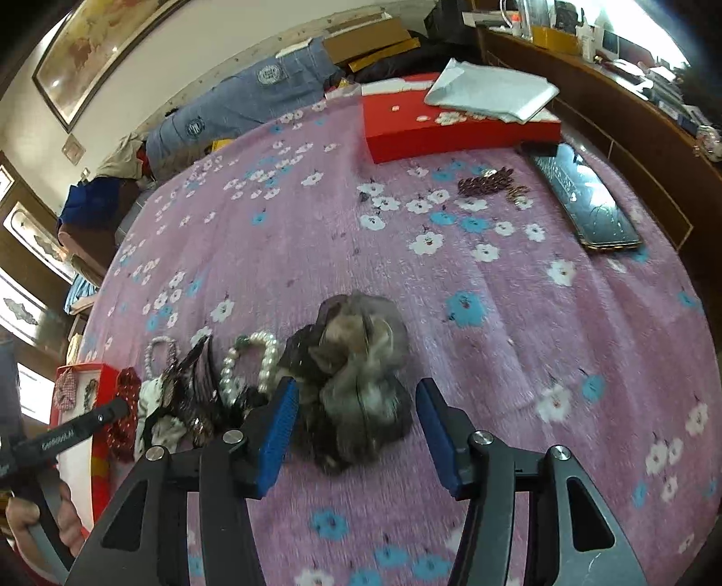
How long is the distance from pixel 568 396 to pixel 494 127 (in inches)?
10.48

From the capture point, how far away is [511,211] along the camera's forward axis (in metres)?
0.200

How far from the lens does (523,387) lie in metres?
0.141

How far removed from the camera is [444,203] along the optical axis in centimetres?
22.3

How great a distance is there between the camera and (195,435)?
0.159 m

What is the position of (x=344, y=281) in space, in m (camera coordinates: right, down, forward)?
(-0.010, -0.023, 0.214)

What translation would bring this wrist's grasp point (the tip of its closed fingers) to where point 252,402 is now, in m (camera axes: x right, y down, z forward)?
(-0.064, 0.019, 0.026)

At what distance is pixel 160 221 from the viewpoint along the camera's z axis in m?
0.419

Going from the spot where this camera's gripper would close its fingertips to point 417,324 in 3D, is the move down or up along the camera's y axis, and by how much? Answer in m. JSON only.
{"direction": "up", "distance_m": 0.027}

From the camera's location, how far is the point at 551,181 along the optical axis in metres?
0.196

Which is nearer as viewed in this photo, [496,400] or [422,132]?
[496,400]

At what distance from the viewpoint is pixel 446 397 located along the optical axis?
15.4 centimetres

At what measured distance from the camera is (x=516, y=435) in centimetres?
12.9

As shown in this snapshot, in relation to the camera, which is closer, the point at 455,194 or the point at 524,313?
the point at 524,313

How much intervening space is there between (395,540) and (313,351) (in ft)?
0.404

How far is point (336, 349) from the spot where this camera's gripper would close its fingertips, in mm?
22

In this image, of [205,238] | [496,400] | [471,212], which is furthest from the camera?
[205,238]

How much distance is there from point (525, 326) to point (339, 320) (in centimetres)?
12.2

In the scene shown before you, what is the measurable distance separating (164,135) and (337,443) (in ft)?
6.770

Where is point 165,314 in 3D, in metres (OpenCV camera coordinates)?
(-0.226, 0.004, 0.274)

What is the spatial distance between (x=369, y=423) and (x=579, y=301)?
0.542ft

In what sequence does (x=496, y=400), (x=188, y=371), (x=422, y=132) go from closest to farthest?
1. (x=496, y=400)
2. (x=188, y=371)
3. (x=422, y=132)

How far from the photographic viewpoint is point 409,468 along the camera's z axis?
0.140 meters

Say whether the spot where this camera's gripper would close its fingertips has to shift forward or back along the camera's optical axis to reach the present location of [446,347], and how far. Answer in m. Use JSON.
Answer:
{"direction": "forward", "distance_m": 0.038}

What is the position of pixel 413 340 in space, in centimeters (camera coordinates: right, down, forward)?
(3.7, 1.9, 17.6)

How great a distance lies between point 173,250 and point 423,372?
1.248ft
